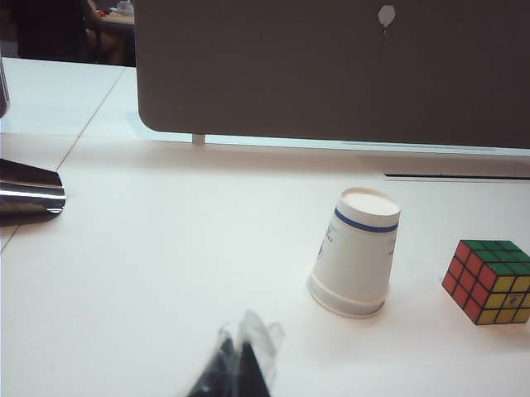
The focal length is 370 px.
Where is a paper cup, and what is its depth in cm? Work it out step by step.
Location: (356, 252)
Opposite edges: (338, 313), (381, 193)
Size in pixels = √((381 - 338)² + (313 - 193)²) = 127 px
True size ≈ 11.4 cm
Distance from the camera = focal length · true size / size in pixels = 370 · 11.4 / 127 = 33.2 cm
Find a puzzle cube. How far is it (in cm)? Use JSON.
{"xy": [490, 282], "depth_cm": 32.8}
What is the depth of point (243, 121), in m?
0.677
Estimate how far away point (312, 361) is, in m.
0.288
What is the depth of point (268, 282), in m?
0.365
